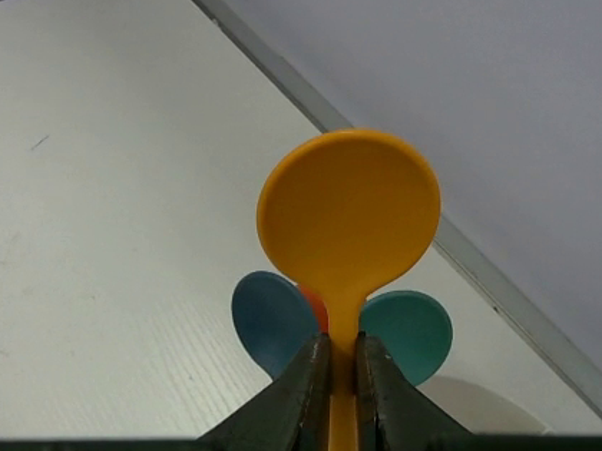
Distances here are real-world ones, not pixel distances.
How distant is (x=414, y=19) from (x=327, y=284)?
0.959 feet

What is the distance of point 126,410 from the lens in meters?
0.320

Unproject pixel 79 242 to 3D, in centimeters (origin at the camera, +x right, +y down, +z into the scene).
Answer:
(-14.9, 1.2, 39.1)

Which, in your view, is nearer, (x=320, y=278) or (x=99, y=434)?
(x=320, y=278)

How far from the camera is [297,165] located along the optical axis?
12.3 cm

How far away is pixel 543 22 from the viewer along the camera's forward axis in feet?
0.964

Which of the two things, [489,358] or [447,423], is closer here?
[447,423]

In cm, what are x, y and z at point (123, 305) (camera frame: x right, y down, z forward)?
(-11.1, 5.1, 36.3)

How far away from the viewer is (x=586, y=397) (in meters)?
0.346

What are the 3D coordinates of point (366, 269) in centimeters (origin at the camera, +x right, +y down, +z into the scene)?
(1.6, 1.1, 13.4)

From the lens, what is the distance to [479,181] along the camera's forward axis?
389mm

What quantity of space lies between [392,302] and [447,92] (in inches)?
8.79

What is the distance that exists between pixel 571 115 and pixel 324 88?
0.252 meters

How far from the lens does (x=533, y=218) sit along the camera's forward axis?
360mm

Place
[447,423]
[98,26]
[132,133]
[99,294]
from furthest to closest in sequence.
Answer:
[98,26]
[132,133]
[99,294]
[447,423]

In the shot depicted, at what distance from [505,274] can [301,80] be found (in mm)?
256

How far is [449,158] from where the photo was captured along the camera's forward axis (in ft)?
1.334

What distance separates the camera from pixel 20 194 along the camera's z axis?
41.5cm

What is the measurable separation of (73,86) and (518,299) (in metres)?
0.393

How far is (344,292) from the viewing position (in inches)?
5.34

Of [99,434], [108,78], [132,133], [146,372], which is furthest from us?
[108,78]

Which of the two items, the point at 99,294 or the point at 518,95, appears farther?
the point at 99,294

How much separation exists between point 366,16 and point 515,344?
255 millimetres
